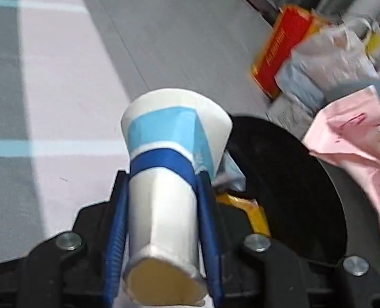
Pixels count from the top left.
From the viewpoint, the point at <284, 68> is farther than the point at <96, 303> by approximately 1056mm.
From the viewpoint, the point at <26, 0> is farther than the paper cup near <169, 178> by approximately 234mm.
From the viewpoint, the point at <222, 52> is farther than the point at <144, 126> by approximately 1238mm.
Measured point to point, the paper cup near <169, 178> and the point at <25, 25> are 315mm apart.
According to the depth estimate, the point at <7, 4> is 318mm from the camera.
